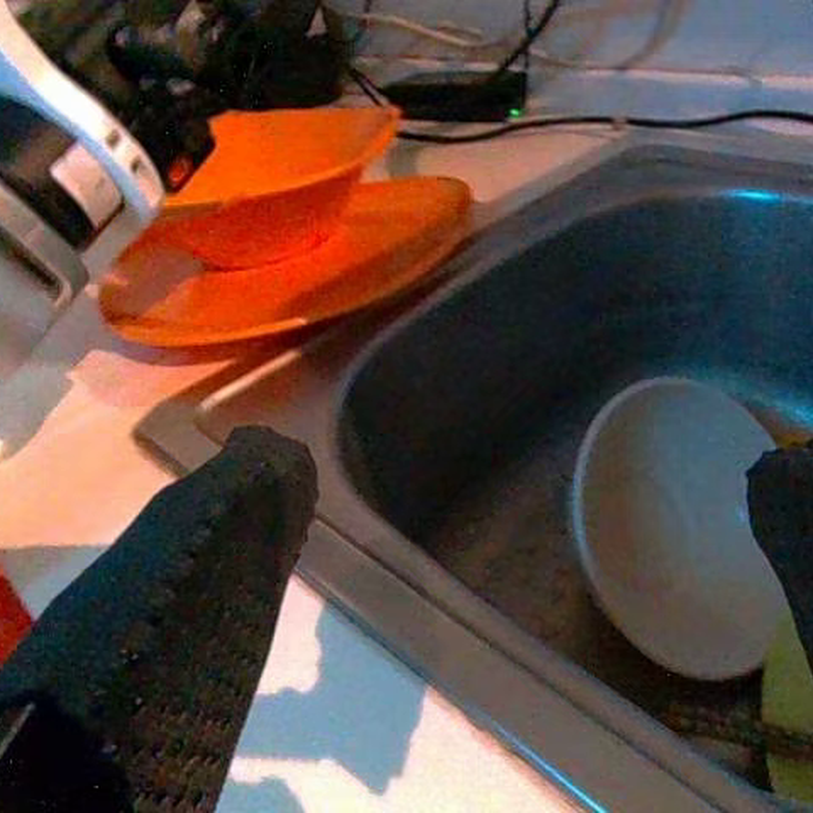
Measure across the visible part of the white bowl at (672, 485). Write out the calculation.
True span ≈ 16.0 cm
Endpoints: (664, 377), (686, 675)
Span in the image = √((686 - 664)² + (675 - 377)²) = 299 px
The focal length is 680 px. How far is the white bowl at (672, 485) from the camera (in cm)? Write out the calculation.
Distance = focal length · true span / span in the image = 680 · 16.0 / 299 = 36.4 cm
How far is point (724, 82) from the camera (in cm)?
52.1
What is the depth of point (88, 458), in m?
0.302
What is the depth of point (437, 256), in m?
0.367
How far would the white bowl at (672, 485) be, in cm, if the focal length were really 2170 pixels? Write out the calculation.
Distance = focal length · true span / span in the image = 2170 · 16.0 / 299 = 116.1 cm
